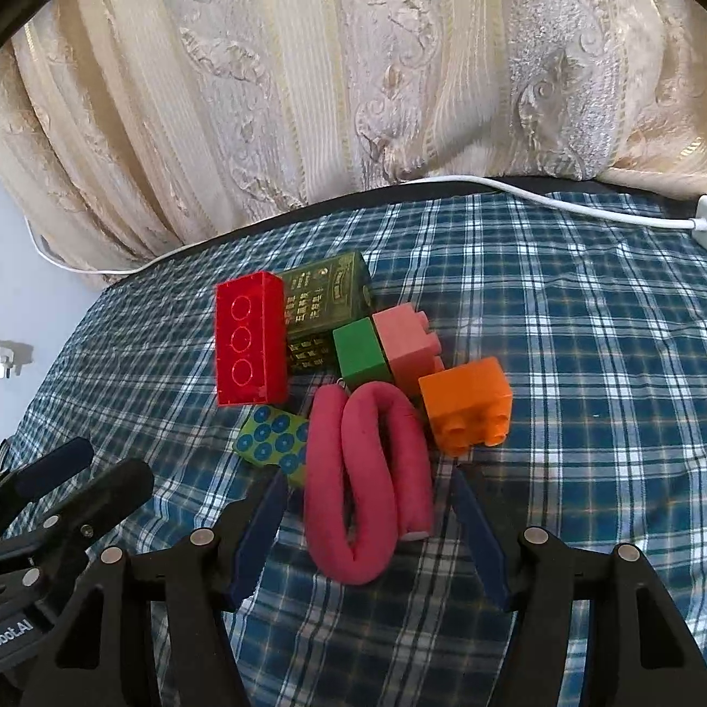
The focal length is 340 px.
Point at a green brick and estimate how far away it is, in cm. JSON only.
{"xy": [361, 359], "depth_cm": 14.2}
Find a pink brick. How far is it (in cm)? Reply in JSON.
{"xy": [413, 349], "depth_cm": 13.7}
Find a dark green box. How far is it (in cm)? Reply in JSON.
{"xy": [328, 295], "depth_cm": 17.7}
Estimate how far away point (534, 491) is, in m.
0.12
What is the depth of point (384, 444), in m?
0.13
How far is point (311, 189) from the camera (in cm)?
34.5
